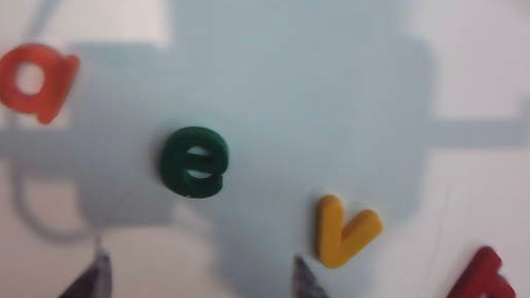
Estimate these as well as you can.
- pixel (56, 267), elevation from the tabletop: 0 centimeters
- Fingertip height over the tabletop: 6 centimeters
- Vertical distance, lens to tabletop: 14 centimeters
